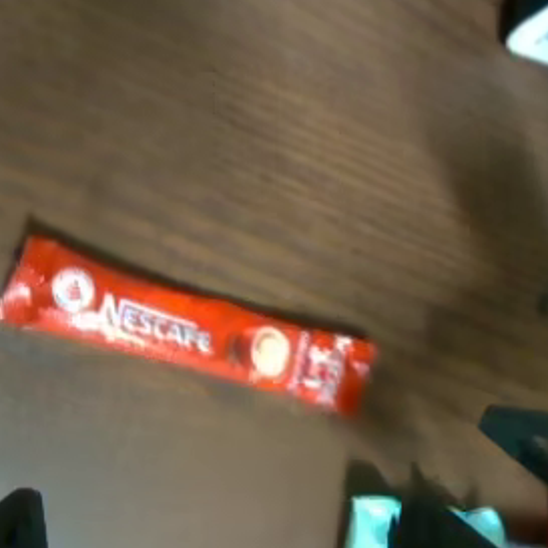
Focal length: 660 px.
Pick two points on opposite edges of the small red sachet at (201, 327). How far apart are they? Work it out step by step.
True size: about 15.7 cm
Edges: (12, 276), (368, 373)
Size in pixels = sqrt((368 - 12)^2 + (373 - 276)^2) = 369 px
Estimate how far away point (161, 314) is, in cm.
25.7
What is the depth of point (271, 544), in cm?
28.4
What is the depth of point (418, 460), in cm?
31.2
